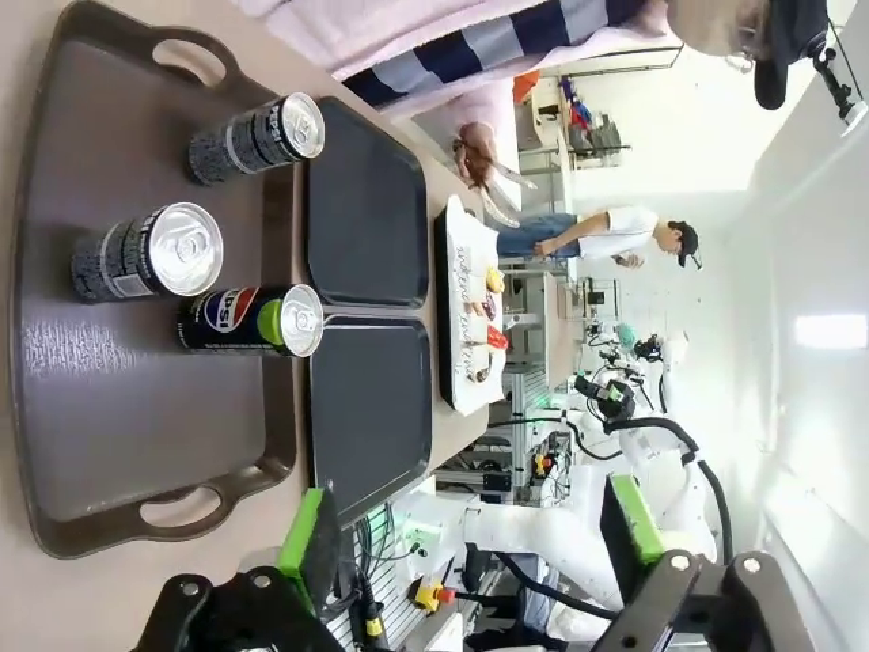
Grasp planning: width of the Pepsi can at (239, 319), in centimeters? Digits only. 4.7
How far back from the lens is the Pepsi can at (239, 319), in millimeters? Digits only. 326
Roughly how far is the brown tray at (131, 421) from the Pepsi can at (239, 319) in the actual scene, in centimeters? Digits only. 11.8
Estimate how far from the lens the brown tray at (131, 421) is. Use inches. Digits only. 12.4
